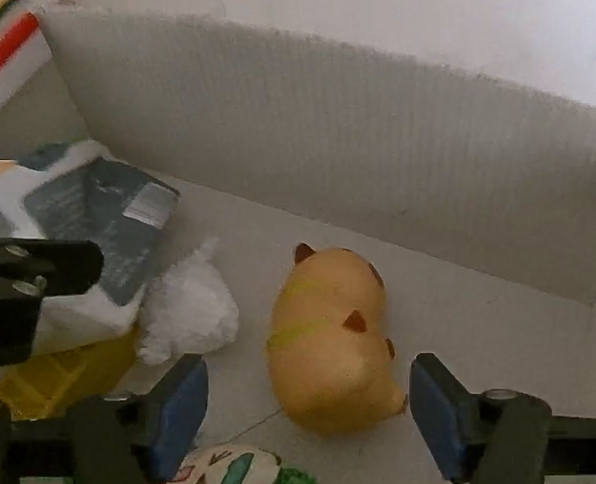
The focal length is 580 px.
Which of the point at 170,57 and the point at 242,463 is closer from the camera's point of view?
the point at 242,463

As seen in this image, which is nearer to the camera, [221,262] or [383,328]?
[383,328]

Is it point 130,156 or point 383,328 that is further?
point 130,156

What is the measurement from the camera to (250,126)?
0.244 metres

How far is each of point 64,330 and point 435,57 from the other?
0.263 meters

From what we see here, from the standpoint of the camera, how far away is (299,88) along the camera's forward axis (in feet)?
0.708

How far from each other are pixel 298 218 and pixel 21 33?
0.156 m

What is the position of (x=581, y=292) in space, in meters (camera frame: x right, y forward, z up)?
(0.115, 0.222, -0.021)

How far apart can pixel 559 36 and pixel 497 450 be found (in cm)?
34.3

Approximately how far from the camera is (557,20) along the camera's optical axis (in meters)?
0.351

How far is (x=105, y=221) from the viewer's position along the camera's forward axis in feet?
0.744

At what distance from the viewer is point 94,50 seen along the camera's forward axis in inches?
9.63

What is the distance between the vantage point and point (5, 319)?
12.5cm

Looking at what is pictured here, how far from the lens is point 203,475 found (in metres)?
0.164

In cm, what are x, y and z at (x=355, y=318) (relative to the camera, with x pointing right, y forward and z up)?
(2.0, 20.7, -2.7)

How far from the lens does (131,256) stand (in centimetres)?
22.4

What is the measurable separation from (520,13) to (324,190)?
0.217m
